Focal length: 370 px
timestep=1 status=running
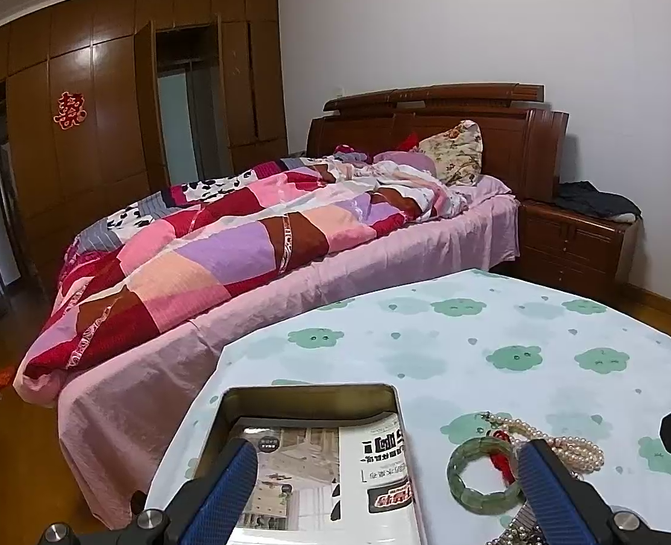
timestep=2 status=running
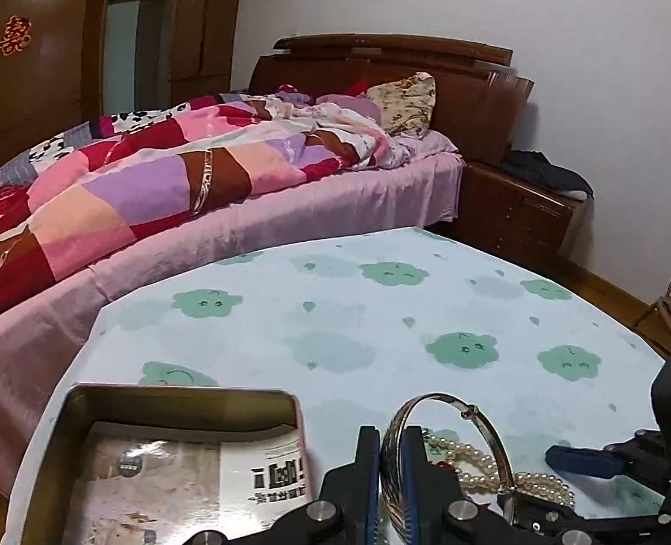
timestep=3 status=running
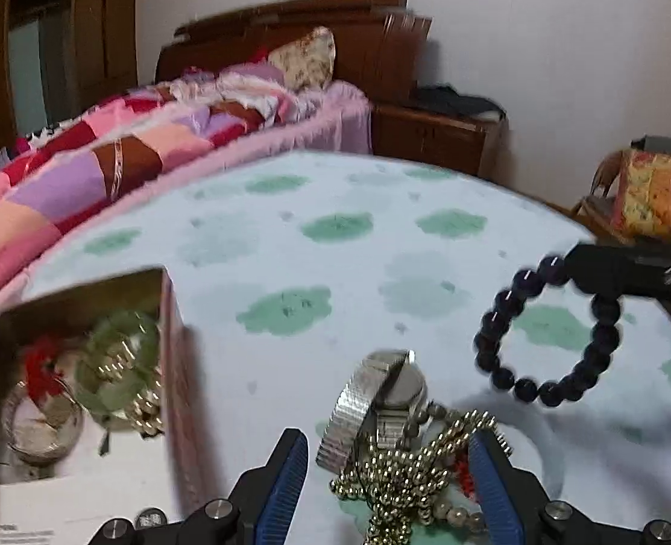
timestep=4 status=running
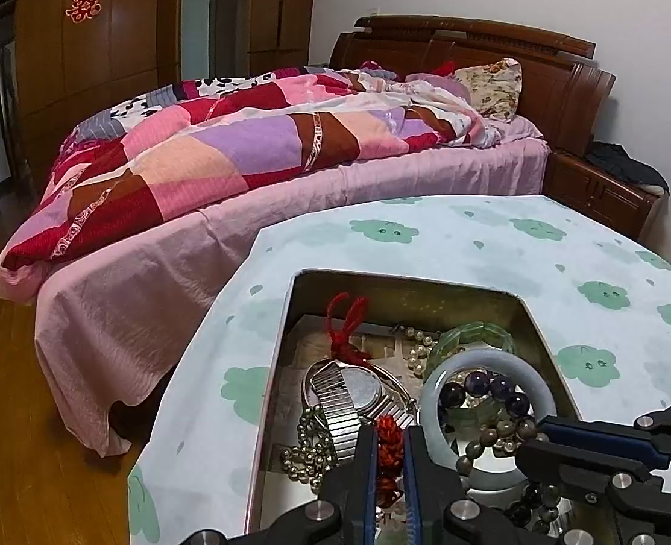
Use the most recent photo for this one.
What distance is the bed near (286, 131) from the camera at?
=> Roughly 2.9 feet
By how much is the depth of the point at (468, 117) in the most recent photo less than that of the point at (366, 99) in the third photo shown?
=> 1.3 feet
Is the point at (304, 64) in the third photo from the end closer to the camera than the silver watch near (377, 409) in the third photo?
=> No
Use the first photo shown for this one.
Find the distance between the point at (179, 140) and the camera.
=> Roughly 11.9 feet
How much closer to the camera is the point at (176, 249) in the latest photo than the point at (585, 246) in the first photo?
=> 2.1 feet
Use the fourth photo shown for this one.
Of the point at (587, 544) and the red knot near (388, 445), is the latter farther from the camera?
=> Yes
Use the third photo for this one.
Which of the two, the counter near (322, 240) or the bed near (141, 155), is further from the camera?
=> The bed
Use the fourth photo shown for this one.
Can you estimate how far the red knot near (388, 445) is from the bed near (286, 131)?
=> Roughly 2.9 feet
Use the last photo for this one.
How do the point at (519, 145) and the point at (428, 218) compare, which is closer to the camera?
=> The point at (428, 218)
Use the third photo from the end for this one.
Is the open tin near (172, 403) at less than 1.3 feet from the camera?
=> Yes
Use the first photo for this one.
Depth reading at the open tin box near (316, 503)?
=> Roughly 0.8 feet
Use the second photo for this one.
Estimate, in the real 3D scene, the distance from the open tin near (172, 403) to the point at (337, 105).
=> Roughly 5.3 feet
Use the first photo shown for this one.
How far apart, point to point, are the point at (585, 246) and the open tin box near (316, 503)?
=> Roughly 5.2 feet
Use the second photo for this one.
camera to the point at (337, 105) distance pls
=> Roughly 5.1 feet
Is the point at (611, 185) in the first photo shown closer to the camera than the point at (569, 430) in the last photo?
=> No
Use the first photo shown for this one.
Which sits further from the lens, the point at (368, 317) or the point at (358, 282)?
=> The point at (358, 282)
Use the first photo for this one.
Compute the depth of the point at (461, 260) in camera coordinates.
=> Roughly 4.5 feet
